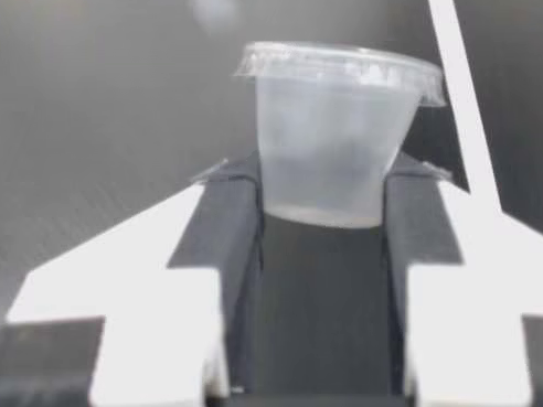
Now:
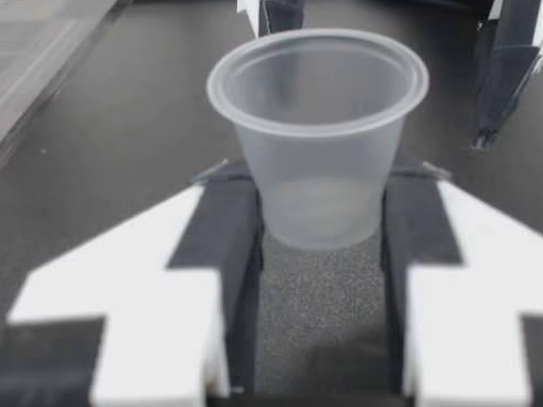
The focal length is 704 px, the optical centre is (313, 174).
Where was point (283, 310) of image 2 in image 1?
[219, 93]
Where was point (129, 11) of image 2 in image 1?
out of view
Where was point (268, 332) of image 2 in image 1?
[207, 119]
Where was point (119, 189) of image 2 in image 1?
[28, 15]
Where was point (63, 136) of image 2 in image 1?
out of view
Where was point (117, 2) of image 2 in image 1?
out of view
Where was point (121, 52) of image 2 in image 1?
out of view
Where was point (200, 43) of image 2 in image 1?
out of view
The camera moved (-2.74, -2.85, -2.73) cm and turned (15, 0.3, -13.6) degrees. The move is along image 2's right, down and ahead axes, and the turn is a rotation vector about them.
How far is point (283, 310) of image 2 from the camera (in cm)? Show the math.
Same point in image 1: (219, 93)
Lens distortion: small
Without the rotation = (219, 93) rotated by (-15, -0.3, 13.6) degrees = (215, 256)
Shift in x = 215 − 283 = -68 px
Pixels from centre = 215 − 313 = -98 px
Depth = (focal length × move right − pixels from centre × move ahead) ÷ shift = (704 × (-2.74) − (-98) × (-2.73)) ÷ (-68) = (-1928.96 − 267.54) ÷ (-68) = -2196.5 ÷ (-68) = 32.3 cm
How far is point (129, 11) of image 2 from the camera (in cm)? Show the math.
Same point in image 1: out of view, so can't triangulate
Estimated depth ≈ 65.3 cm
